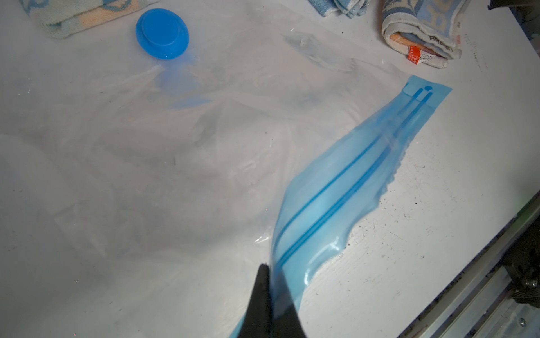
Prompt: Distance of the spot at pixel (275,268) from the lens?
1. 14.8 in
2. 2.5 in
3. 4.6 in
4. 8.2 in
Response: 4. 8.2 in

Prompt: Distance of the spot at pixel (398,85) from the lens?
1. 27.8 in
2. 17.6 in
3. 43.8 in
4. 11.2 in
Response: 4. 11.2 in

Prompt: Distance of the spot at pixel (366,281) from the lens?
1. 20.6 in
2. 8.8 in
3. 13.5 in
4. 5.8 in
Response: 2. 8.8 in

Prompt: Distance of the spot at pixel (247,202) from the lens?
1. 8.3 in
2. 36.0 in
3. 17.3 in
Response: 1. 8.3 in

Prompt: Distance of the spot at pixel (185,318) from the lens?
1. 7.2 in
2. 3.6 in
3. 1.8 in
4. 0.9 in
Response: 1. 7.2 in

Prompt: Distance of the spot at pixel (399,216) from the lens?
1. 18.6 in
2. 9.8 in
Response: 2. 9.8 in

